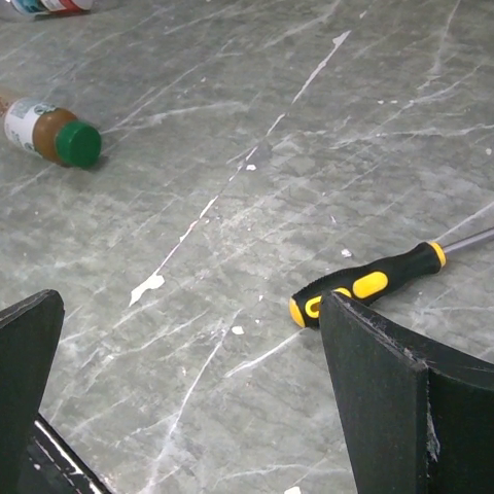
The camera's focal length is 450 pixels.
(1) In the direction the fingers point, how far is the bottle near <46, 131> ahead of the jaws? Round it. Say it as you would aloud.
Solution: Ten inches.
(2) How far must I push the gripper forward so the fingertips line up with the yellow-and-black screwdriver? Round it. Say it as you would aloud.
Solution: Three inches.
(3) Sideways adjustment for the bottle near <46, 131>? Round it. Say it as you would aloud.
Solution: Six inches left.
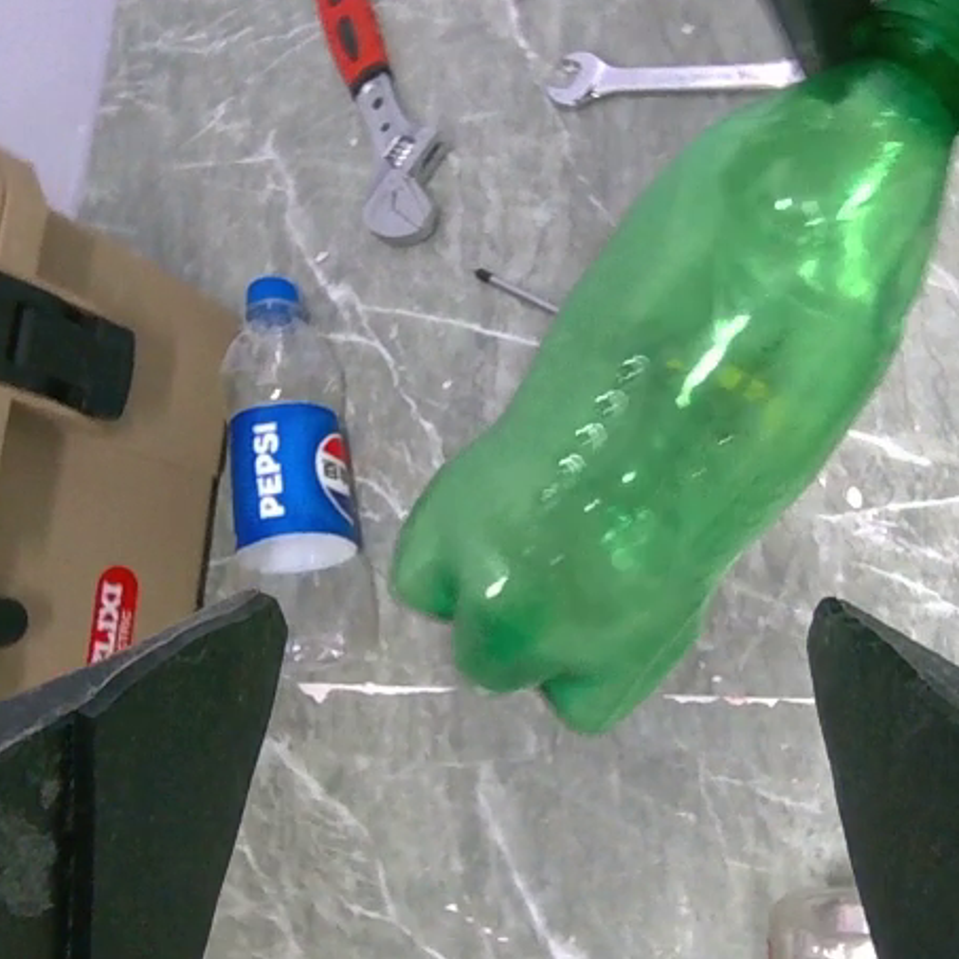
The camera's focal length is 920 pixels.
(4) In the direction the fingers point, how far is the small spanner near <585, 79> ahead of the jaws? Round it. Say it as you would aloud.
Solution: Sixteen inches.
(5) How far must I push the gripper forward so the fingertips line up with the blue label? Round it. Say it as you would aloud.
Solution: Nine inches.
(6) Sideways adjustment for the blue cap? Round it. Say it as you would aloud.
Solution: Seven inches left.
